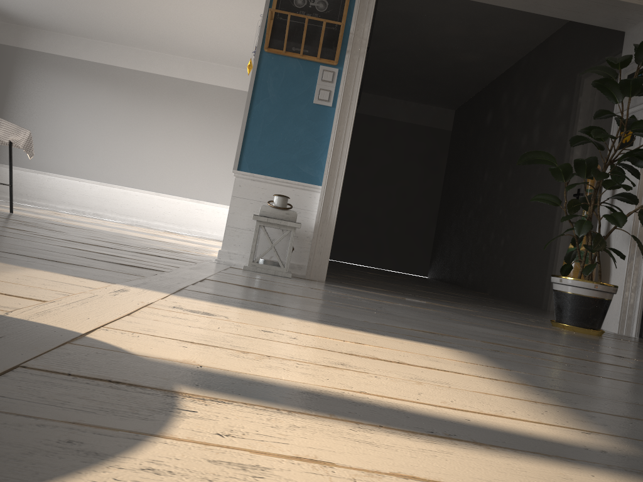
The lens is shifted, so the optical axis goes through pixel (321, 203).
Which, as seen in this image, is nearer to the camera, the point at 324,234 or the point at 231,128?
the point at 324,234

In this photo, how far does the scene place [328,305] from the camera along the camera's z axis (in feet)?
7.00

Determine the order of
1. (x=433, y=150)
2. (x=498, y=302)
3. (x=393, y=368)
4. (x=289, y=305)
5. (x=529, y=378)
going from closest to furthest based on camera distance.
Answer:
(x=393, y=368)
(x=529, y=378)
(x=289, y=305)
(x=498, y=302)
(x=433, y=150)

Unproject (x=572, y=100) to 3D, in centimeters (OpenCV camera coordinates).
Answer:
(245, -100, 541)

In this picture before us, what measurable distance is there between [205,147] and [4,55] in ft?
12.4

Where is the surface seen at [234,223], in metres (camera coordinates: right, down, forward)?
(-0.56, 0.13, 3.57)

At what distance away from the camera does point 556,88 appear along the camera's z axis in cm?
584

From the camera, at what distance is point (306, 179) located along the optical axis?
3.62 m

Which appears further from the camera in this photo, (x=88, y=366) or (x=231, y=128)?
(x=231, y=128)

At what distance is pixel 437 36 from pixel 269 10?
12.7 feet

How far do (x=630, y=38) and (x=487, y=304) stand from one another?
2.26 metres

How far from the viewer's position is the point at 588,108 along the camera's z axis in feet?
17.4

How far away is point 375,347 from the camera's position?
1.35 metres

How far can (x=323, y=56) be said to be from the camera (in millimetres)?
3668

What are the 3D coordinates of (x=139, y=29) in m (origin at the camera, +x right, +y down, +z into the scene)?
(-2.82, -2.69, 8.62)

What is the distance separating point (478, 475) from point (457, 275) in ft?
25.0

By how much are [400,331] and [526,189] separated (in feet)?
15.9

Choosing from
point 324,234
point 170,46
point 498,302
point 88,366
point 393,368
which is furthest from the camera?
point 170,46

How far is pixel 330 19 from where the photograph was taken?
368 cm

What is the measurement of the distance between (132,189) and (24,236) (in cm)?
699

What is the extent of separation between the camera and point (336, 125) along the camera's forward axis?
11.8ft

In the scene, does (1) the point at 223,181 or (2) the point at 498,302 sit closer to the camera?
(2) the point at 498,302

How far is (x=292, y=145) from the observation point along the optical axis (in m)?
3.62
